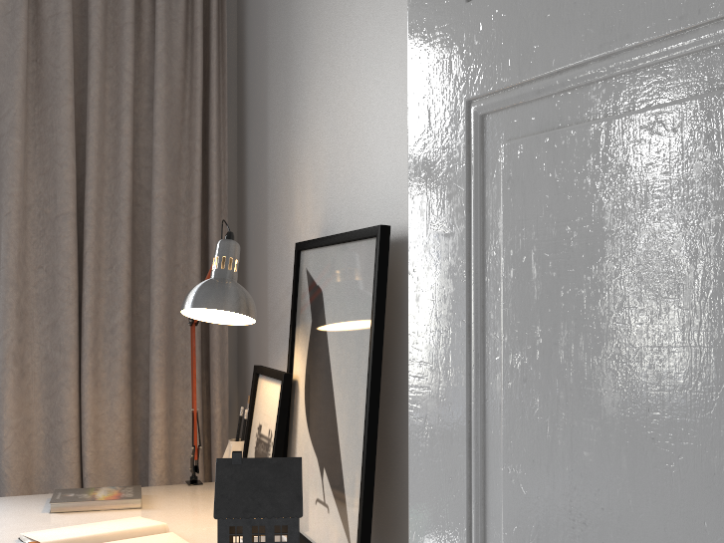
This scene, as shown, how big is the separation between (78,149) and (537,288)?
1.88 m

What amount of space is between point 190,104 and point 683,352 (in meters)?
2.04

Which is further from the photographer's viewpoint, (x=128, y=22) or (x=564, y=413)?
(x=128, y=22)

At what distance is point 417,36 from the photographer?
1.10 m

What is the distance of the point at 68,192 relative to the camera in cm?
238

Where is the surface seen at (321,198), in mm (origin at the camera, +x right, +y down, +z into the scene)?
(-90, -159, 1939)

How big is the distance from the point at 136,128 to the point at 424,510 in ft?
5.81

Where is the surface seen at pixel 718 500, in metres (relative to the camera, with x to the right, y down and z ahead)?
(0.29, 0.18, 0.71)

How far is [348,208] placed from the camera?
1779 millimetres

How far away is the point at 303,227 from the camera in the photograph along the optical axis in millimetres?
2061

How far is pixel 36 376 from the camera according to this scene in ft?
7.74

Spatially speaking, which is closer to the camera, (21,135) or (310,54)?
(310,54)

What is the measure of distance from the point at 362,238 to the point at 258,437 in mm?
673

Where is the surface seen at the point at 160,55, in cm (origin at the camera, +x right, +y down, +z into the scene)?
(-56, -60, 247)

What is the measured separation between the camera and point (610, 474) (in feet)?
2.67

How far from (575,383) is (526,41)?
0.35 m

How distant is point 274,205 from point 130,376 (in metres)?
0.64

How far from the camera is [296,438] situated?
1846 millimetres

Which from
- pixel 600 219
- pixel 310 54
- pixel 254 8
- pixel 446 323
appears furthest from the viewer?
pixel 254 8

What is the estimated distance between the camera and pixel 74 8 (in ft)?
8.11

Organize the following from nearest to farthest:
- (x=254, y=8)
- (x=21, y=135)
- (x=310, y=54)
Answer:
(x=310, y=54)
(x=21, y=135)
(x=254, y=8)

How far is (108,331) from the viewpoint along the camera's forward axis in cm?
242

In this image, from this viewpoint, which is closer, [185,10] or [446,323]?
[446,323]
